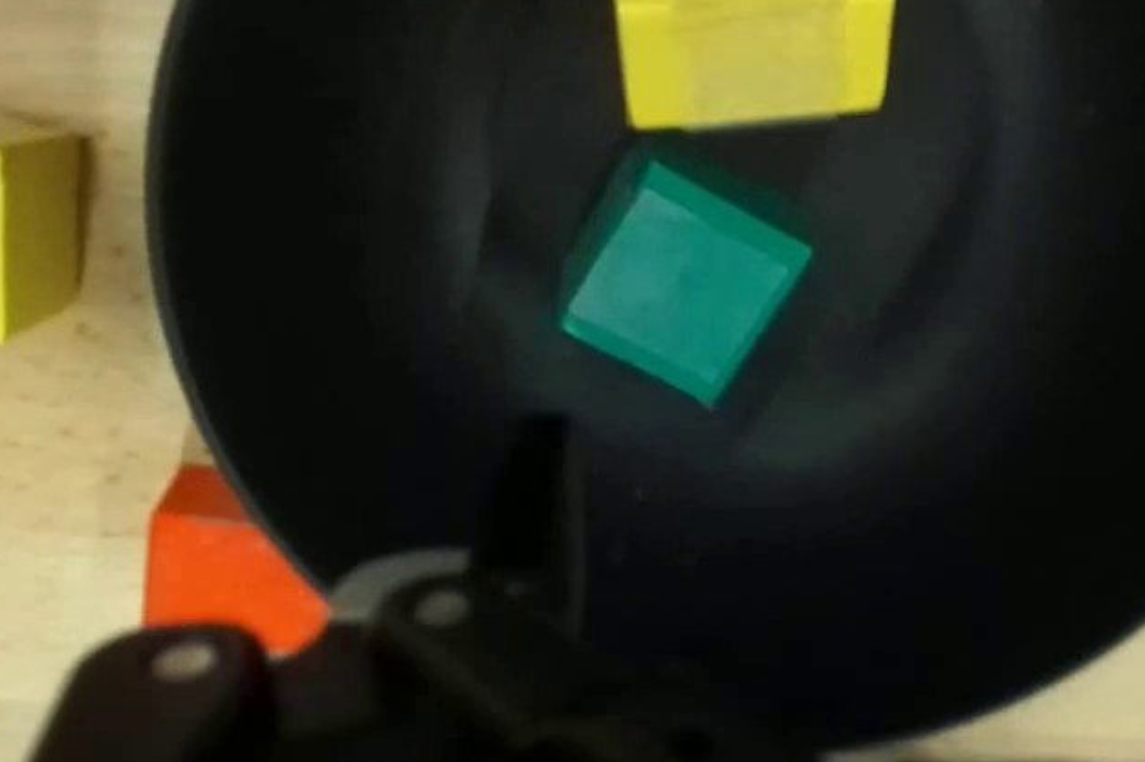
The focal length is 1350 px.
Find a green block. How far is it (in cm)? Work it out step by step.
Pixel: (686, 270)
Endpoints: (636, 366), (730, 178)
Span in pixels = sqrt((730 - 636)^2 + (366 - 178)^2) = 210 px
Physical span ≈ 3.6 cm
Distance from the camera = focal length * physical span / span in pixels = 1350 * 3.6 / 210 = 23.1 cm
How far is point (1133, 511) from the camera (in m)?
0.225
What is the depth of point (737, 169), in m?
0.244
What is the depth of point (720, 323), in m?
0.229
